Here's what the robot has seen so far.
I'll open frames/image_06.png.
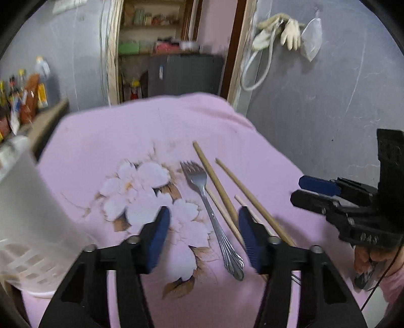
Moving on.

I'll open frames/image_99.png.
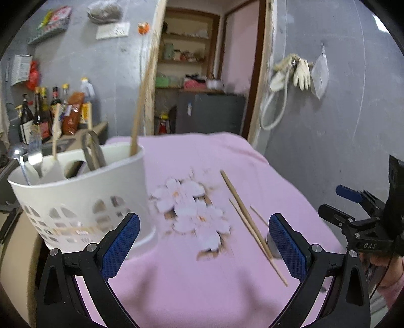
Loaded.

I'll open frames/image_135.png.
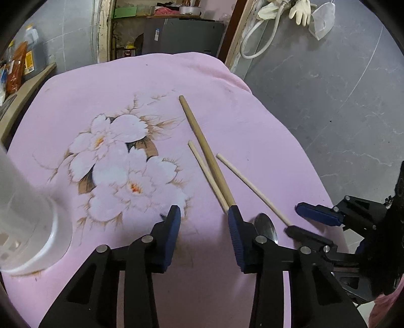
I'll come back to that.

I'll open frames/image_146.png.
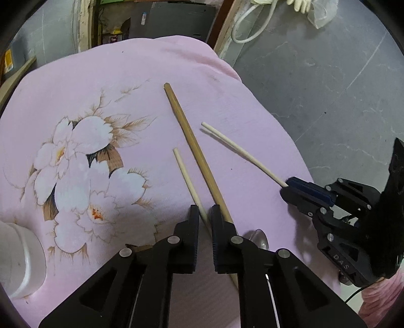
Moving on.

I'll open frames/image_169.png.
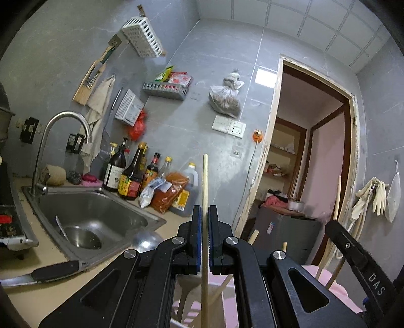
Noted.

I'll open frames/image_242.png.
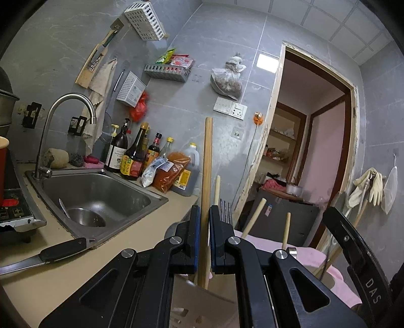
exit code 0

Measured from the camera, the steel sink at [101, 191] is 0.547 m away.
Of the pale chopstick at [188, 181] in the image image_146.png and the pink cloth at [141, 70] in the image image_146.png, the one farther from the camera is the pink cloth.
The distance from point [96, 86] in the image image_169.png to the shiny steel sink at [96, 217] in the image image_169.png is 0.548 m.
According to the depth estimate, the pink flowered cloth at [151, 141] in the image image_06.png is 0.253 m from the camera.
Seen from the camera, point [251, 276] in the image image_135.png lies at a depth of 0.104 m.
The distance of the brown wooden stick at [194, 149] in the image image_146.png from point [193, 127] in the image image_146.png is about 0.030 m.
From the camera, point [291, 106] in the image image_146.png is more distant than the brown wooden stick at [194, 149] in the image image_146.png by 0.471 m.
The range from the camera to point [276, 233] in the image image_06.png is 0.160 m.
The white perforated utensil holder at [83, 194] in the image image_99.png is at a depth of 0.100 m.
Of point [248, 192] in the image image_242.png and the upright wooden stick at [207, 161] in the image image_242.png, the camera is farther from point [248, 192] in the image image_242.png.
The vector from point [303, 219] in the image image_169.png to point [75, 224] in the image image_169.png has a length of 1.469 m.
